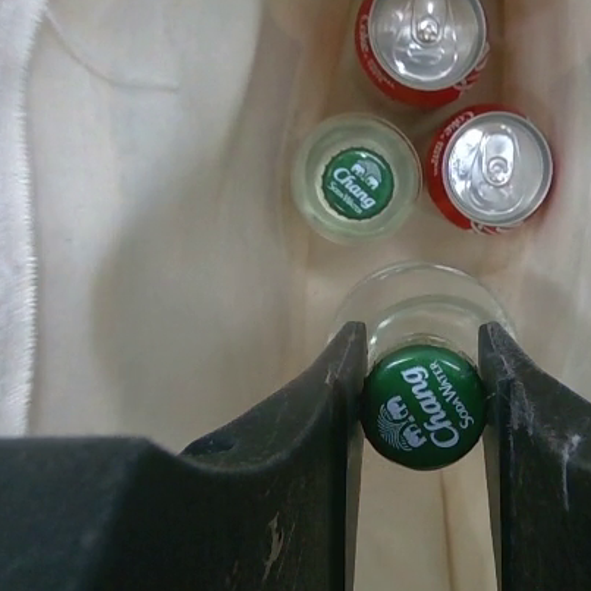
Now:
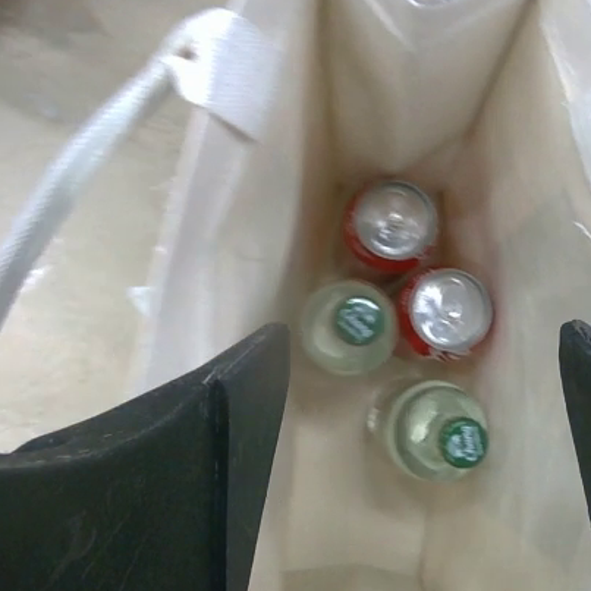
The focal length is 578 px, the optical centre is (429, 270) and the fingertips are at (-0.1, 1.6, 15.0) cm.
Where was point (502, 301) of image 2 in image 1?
[567, 154]
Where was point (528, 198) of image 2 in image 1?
out of view
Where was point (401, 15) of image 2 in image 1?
out of view
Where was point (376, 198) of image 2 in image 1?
out of view
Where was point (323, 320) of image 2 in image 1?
[313, 179]
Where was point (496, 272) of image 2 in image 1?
[565, 111]
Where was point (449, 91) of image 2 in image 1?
out of view
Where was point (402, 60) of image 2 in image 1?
out of view
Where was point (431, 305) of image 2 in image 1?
[470, 163]
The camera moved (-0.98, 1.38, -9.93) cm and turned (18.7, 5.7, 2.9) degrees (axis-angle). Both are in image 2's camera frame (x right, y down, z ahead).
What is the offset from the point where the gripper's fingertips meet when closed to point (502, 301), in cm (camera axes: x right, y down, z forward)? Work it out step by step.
In image 1: (567, 154)
Lens distortion: small
With the camera's turn undone = (567, 154) rotated by (-18.7, -5.7, -2.9) degrees = (505, 340)
Parallax in y = 340 - 301 = 39 px
Pixels from centre = 340 - 270 = 70 px
Depth = (focal length * move down - pixels from centre * move ahead) / parallax = (578 * 1.38 - 70 * (-9.93)) / 39 = (797.64 - (-695.1)) / 39 = 1492.74 / 39 = 38.3 cm
Right of the camera = (x - centre x) * depth / focal length = (502 - 429) * 38.3 / 578 = 4.8 cm
Down from the camera = (y - centre y) * depth / focal length = (301 - 270) * 38.3 / 578 = 2.1 cm
From the fingertips = (right, down, depth) - fingertips = (4.8, 2.1, 38.3) - (-0.1, 1.6, 15.0) = (4.9, 0.5, 23.3) cm
Between the fingers? no
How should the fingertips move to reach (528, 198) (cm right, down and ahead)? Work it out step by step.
In image 1: out of view, so can't triangulate
Depth ~ 30.2 cm
Right of the camera = (x - centre x) * depth / focal length = (528 - 429) * 30.2 / 578 = 5.2 cm
Down from the camera = (y - centre y) * depth / focal length = (198 - 270) * 30.2 / 578 = -3.8 cm
From the fingertips = (right, down, depth) - fingertips = (5.2, -3.8, 30.2) - (-0.1, 1.6, 15.0) = (5.3, -5.4, 15.2) cm
Between the fingers? no
